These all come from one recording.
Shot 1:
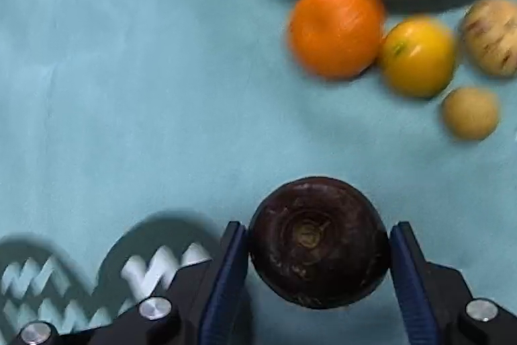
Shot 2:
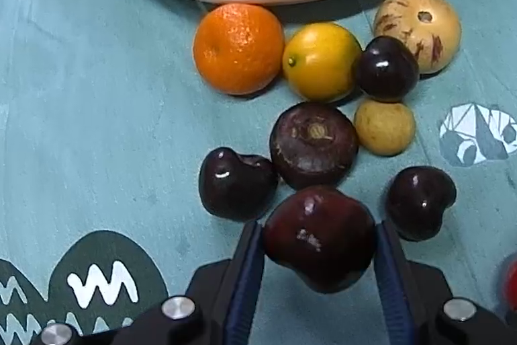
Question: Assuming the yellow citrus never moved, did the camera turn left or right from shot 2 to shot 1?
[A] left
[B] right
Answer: [A]

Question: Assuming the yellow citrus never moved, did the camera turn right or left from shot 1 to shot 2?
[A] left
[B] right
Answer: [B]

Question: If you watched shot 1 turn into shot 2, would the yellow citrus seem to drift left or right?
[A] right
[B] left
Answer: [B]

